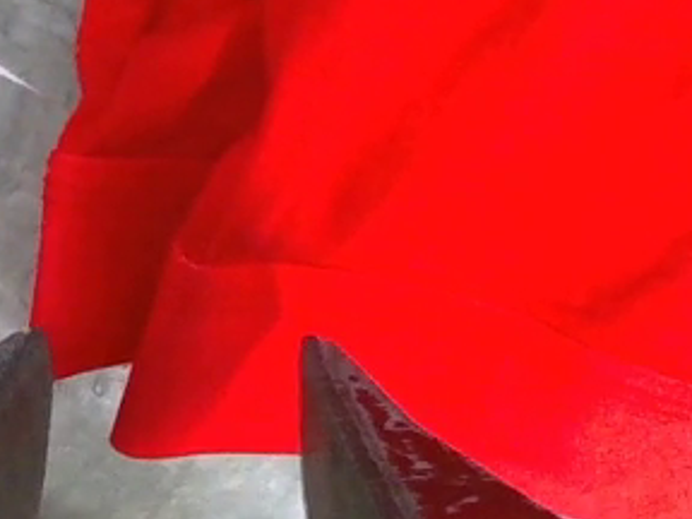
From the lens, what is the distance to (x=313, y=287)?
0.529 ft

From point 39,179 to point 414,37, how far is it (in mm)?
62

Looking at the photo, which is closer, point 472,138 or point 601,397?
point 472,138

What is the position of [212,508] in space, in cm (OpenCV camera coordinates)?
(-2.5, 4.5, 18.9)

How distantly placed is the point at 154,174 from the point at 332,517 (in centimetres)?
7.4

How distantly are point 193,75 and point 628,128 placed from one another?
7.5cm

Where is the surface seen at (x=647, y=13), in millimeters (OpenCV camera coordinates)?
(48, -40, 173)

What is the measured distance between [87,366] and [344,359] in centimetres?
5.3

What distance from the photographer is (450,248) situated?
172mm

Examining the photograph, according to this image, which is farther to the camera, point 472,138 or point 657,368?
point 657,368

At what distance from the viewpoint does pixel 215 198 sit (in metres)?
0.15

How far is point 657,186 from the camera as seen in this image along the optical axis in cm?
18.4

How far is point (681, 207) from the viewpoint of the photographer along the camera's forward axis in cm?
18.5

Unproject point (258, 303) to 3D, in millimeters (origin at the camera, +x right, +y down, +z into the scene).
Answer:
(-14, 7, 157)

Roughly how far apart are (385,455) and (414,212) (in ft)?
0.24

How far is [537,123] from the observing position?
17.1 cm

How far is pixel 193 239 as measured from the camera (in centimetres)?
15.2

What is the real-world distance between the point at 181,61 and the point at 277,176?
0.02 meters

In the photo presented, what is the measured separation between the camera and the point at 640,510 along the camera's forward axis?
198 mm

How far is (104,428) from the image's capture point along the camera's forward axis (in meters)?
0.18
